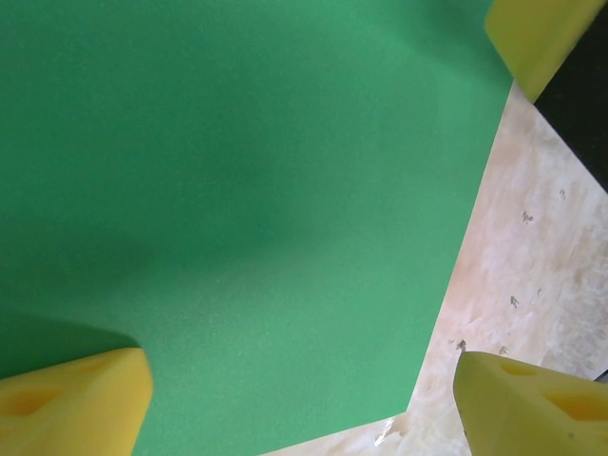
1. Give the depth of the spot at pixel (39, 79) relative to the camera.
6.7 cm
2. distance camera the spot at pixel (175, 252)
9.1 cm
3. Work out how far the spot at pixel (204, 192) is from the camera's viewpoint.
9.2 cm
